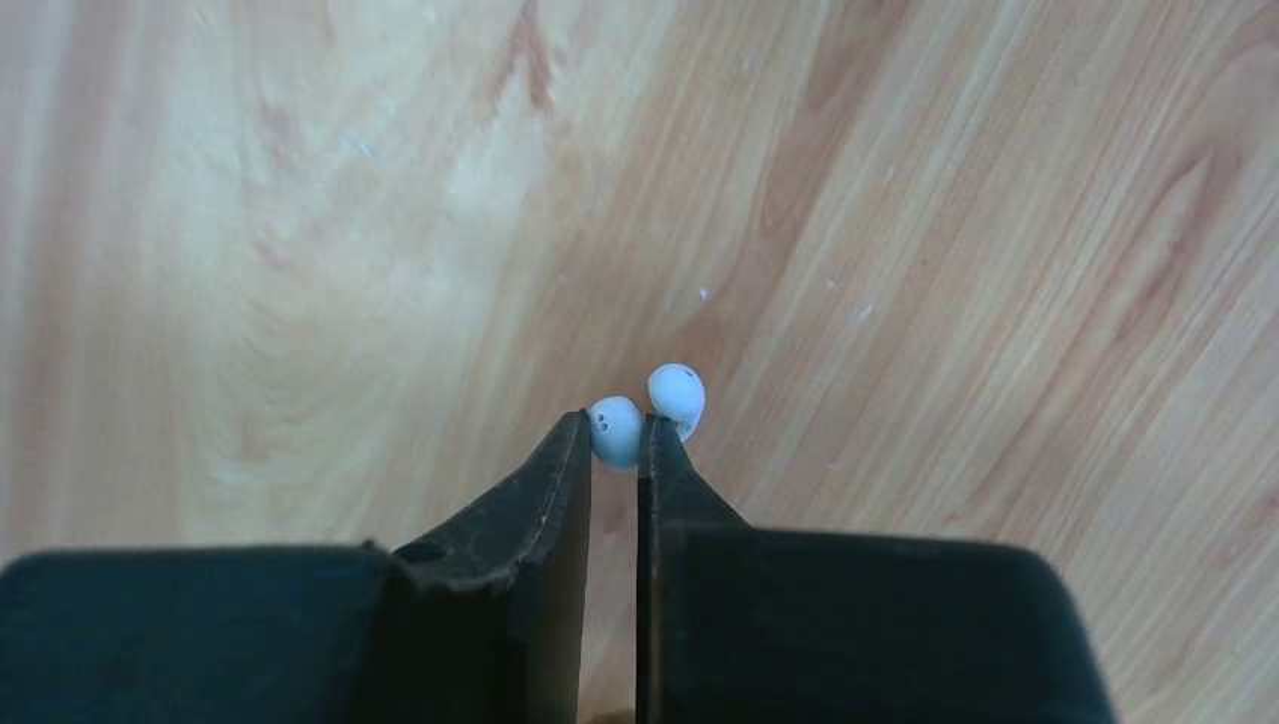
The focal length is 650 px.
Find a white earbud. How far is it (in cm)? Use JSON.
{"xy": [677, 392], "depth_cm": 14.6}
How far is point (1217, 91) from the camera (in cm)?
14.8
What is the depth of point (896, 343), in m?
0.161
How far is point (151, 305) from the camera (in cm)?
14.1
